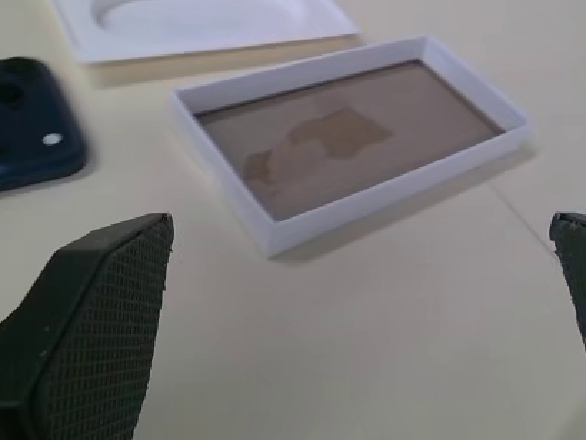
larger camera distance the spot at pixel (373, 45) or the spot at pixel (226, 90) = spot at pixel (373, 45)
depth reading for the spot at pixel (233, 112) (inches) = 11
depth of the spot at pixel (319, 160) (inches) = 11
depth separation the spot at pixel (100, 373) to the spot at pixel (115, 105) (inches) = 7
